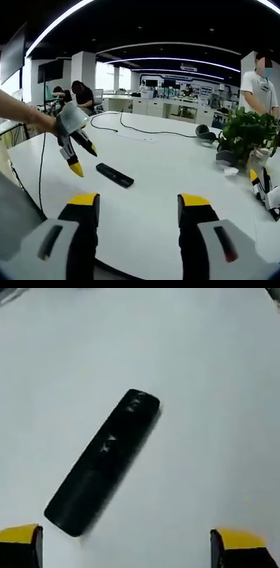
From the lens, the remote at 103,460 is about 0.172 m away.
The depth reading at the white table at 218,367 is 0.251 m.
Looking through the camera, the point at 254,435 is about 0.202 m away.
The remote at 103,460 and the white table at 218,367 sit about 0.185 m from each other.
